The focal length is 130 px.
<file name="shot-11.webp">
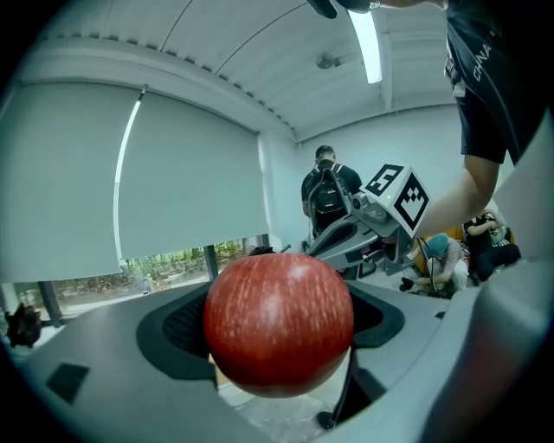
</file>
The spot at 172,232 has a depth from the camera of 1.05 metres.
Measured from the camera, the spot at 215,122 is 1.47 metres away.
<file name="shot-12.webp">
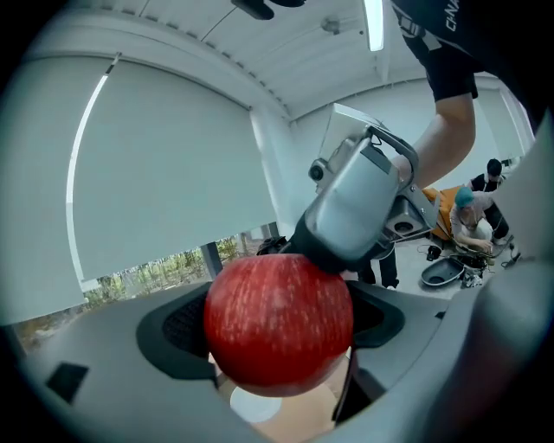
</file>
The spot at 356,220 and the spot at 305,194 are 2.31 metres apart.
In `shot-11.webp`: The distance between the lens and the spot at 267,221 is 2.15 metres.
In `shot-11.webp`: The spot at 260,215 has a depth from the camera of 2.03 metres.
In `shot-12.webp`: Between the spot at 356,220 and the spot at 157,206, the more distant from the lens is the spot at 157,206.
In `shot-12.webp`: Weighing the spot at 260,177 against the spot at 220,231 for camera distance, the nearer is the spot at 220,231.
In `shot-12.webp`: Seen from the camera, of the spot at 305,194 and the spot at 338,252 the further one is the spot at 305,194.
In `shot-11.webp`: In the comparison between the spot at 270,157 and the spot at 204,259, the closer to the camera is the spot at 204,259.
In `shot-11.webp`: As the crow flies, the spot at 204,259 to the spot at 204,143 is 1.43 metres.
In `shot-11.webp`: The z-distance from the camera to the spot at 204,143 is 1.36 metres.
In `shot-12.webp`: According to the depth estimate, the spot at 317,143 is 2.34 metres from the camera.
